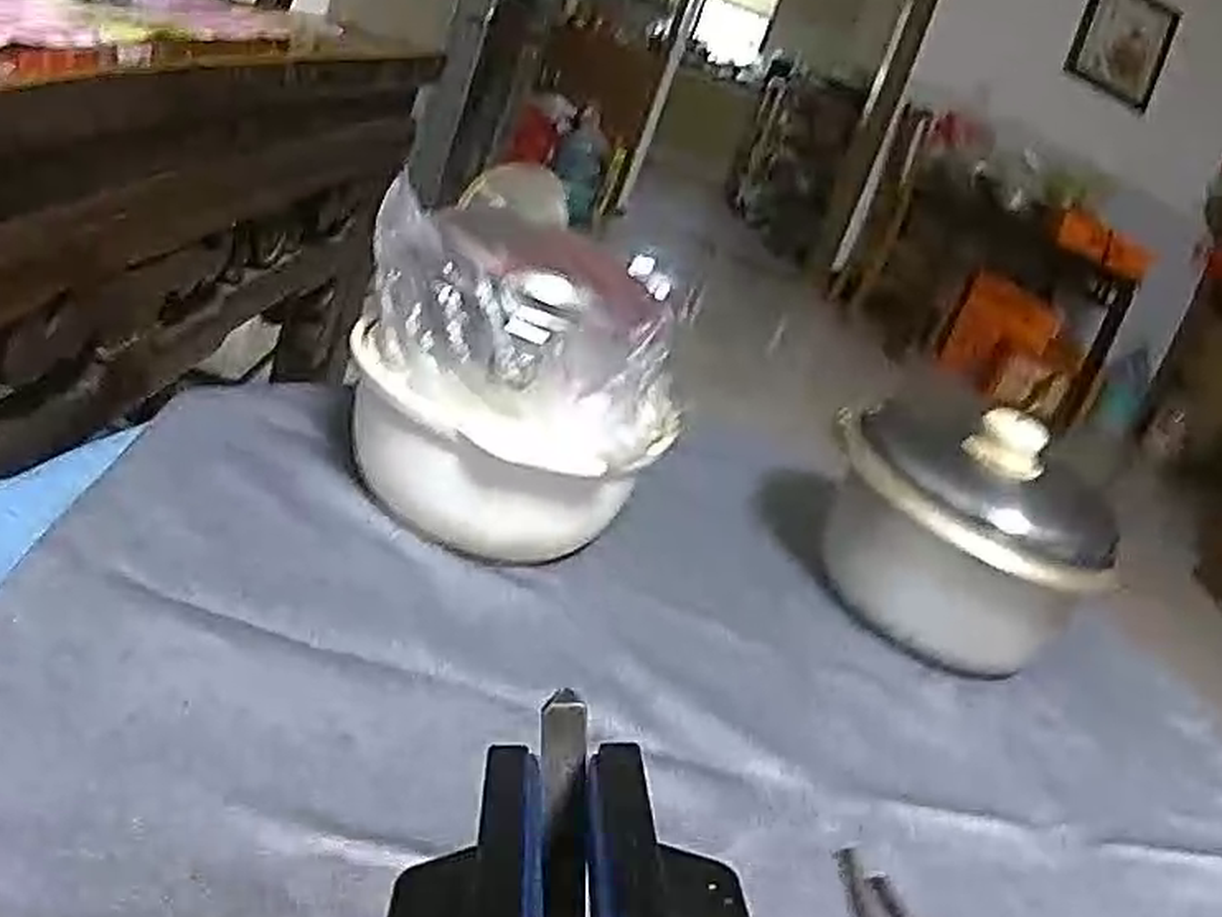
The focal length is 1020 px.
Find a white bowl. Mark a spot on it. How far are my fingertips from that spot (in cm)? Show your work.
Where the fingertips would meet: at (543, 778), depth ≈ 13.1 cm
White bowl: at (497, 508), depth ≈ 50.5 cm
Forward = object depth − fingertip depth = 50.5 − 13.1 = 37.4 cm
Right of the fingertips ≈ -2.4 cm
Down from the fingertips ≈ -3.7 cm
Straight-line distance = √(forward² + right² + down²) = √(37.4² + (-2.4)² + (-3.7)²) = 37.7 cm
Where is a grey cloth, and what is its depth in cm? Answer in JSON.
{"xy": [157, 784], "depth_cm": 33.5}
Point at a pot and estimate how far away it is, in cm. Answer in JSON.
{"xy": [963, 546], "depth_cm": 53.6}
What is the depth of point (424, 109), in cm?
259.5
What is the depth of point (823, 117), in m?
4.61
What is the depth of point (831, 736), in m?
0.49
